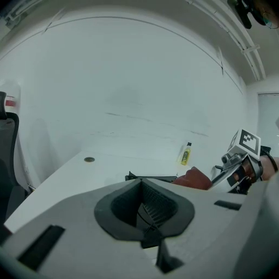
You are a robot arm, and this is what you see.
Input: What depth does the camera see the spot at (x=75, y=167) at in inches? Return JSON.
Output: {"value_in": 14.0}
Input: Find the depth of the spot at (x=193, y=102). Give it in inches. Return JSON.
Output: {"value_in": 25.5}
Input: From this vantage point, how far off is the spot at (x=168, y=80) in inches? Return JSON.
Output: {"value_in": 22.4}
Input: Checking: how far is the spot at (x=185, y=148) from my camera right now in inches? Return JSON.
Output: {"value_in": 28.6}
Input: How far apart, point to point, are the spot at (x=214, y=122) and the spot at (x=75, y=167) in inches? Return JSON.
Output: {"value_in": 51.1}
